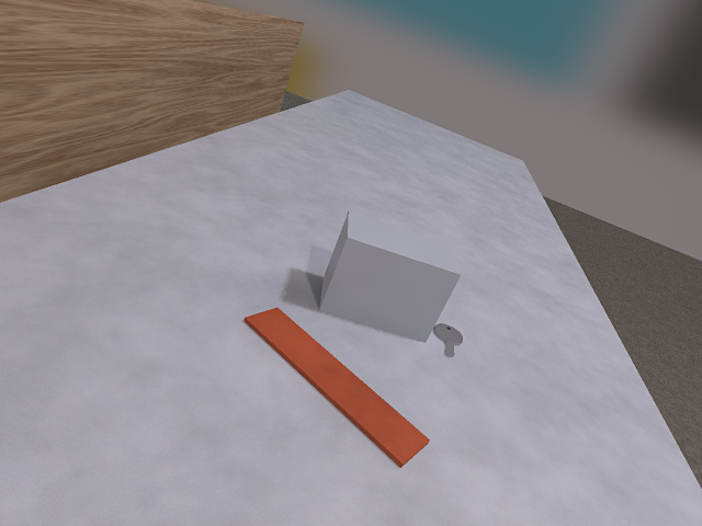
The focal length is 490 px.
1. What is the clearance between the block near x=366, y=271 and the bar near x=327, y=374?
3.7 centimeters
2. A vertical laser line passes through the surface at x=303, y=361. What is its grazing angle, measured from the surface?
89°
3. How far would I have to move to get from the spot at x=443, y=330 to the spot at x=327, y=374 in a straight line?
15.1 centimeters
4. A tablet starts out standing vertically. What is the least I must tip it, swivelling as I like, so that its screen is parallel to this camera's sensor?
26°
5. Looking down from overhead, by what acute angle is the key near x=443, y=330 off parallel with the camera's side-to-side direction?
89°
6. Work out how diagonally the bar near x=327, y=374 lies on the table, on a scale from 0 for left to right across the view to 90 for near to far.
40°
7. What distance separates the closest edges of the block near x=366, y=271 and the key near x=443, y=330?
1.2 centimeters
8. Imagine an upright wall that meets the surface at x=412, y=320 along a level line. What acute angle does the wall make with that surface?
0°
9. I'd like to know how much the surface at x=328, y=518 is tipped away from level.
0°
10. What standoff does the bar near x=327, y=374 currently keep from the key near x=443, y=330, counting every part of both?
10.3 centimeters
